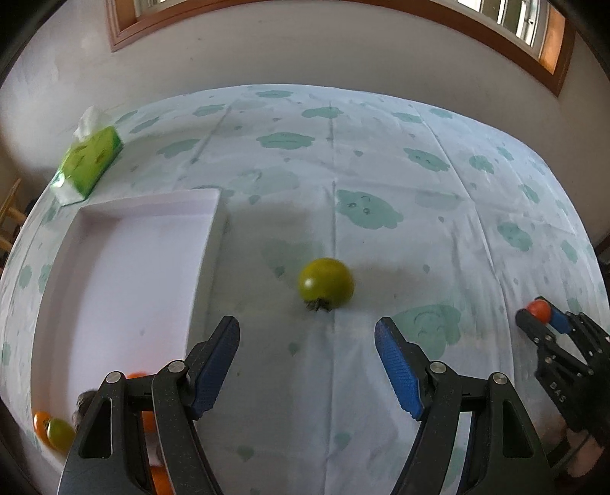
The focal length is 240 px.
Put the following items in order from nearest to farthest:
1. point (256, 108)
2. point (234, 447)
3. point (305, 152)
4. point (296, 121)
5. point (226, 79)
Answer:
point (234, 447) → point (305, 152) → point (296, 121) → point (256, 108) → point (226, 79)

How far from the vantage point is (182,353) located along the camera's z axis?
142 millimetres

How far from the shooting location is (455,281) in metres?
0.176

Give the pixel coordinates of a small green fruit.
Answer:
(60,434)

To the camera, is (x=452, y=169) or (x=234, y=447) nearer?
(x=234, y=447)

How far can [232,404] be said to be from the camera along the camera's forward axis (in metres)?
0.129

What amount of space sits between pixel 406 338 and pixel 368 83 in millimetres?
659

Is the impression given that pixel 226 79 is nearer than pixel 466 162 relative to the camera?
No

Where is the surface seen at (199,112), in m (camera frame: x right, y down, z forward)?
(-0.191, -0.258, 0.327)

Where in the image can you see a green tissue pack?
(90, 164)

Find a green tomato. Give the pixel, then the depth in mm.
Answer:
(326, 284), 142 mm

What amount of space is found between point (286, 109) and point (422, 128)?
226 millimetres

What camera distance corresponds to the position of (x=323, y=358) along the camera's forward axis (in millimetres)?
147

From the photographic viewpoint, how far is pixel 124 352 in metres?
0.135

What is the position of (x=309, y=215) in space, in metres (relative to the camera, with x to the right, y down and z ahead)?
(0.003, -0.038, 0.207)

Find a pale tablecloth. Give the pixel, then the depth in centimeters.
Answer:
(381, 152), 26.1 centimeters

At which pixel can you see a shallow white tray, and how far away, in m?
[206,244], 0.154 m

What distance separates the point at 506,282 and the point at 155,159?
45.8 centimetres

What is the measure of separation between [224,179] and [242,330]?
0.162 m

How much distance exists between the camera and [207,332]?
0.501 ft

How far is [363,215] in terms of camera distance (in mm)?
208

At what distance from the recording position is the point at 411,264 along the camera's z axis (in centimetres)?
18.4
